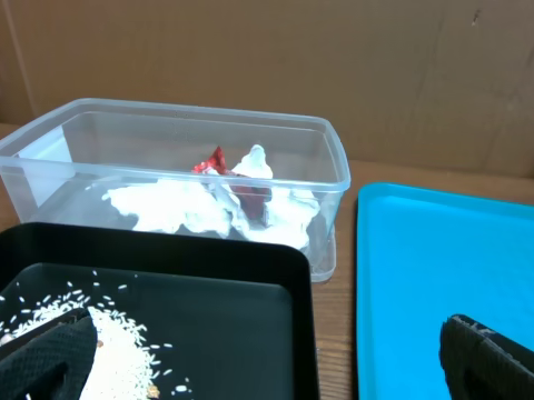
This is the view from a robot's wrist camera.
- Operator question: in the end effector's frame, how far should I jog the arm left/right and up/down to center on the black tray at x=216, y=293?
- 4.8 centimetres left and 14.5 centimetres down
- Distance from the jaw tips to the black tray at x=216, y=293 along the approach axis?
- 18.4 centimetres
